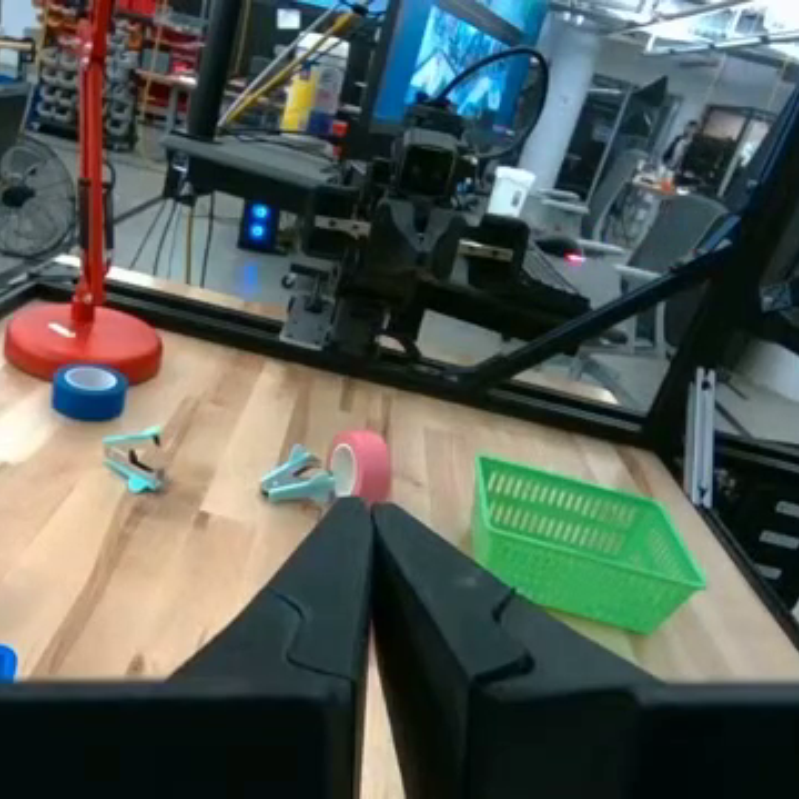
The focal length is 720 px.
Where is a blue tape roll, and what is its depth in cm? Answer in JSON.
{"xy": [87, 387], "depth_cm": 61.8}
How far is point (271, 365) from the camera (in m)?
0.82
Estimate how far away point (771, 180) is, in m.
0.70
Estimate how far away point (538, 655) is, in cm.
6.2
